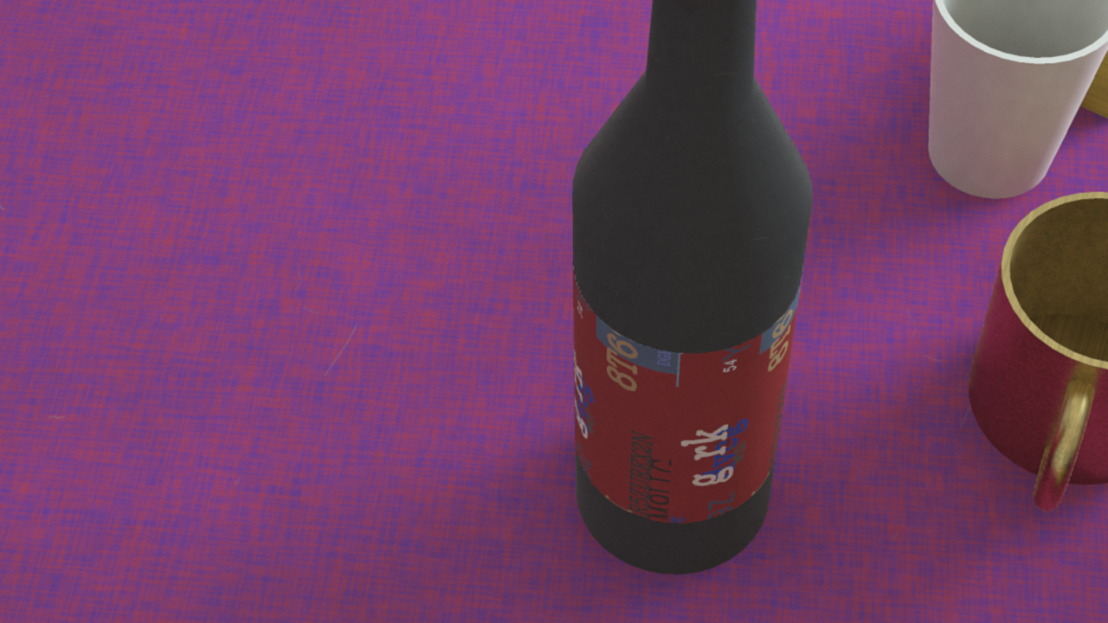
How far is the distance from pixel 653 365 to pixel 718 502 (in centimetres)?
9.4

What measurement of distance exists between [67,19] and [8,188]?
0.333ft

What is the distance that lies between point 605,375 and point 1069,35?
29.6 cm

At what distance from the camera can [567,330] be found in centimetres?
83.3

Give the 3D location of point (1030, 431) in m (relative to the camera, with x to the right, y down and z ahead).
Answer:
(0.182, 0.046, 0.771)

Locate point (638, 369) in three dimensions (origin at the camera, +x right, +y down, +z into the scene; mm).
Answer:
(28, 19, 659)

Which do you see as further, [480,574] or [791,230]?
[480,574]

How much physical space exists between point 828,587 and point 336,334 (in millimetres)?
227

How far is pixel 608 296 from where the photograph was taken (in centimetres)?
63.8

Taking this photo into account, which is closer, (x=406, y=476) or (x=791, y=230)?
(x=791, y=230)

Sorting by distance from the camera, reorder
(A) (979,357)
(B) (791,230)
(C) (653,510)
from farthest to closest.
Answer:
(A) (979,357)
(C) (653,510)
(B) (791,230)

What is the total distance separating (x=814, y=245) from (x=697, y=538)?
16.8cm

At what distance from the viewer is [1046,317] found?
0.828 m

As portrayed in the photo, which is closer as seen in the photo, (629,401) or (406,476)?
(629,401)

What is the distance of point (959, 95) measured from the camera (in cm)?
82.1

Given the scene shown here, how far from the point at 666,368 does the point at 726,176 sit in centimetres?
8.2

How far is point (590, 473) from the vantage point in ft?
2.429

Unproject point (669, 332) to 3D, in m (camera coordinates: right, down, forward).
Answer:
(0.036, 0.007, 0.636)

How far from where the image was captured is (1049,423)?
2.495 feet

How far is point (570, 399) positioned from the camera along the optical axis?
0.813 metres

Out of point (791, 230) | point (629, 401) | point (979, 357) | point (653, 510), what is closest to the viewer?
point (791, 230)

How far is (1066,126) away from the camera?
840 mm

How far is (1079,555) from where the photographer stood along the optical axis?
769 mm
